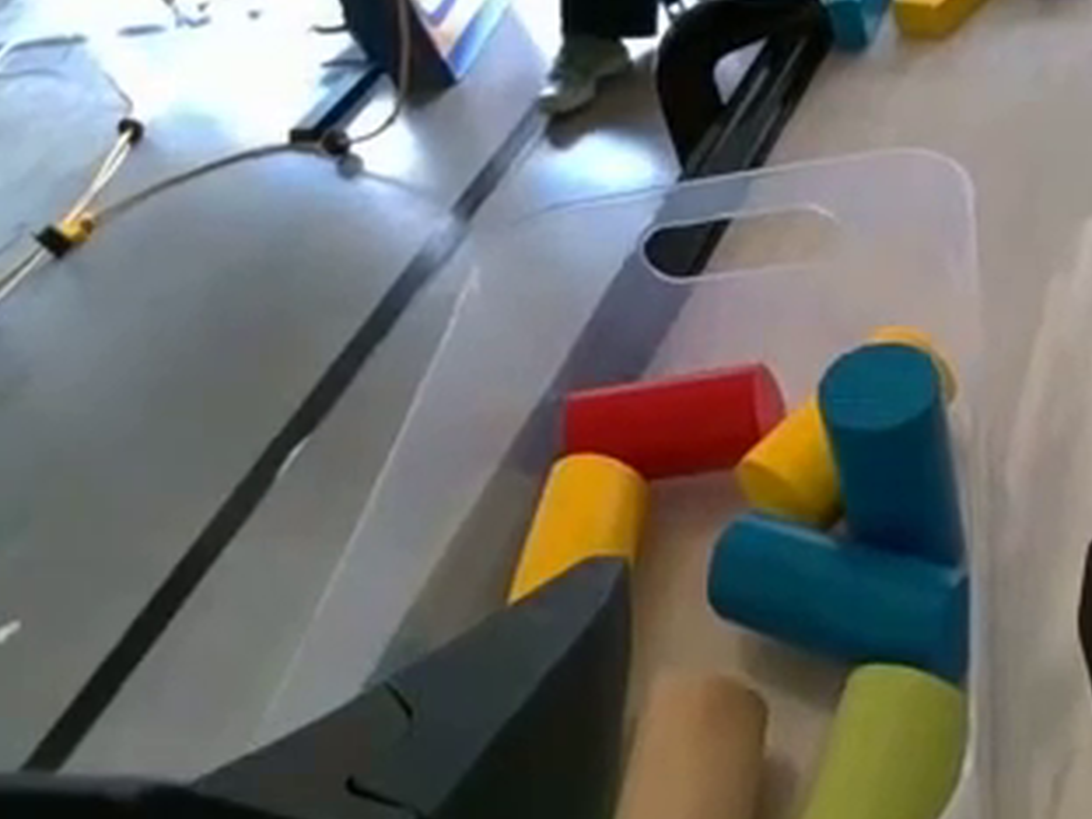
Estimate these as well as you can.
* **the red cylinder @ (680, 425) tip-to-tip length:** 6.6 centimetres.
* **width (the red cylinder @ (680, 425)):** 2.8 centimetres.
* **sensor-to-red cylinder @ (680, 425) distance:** 33.3 centimetres.
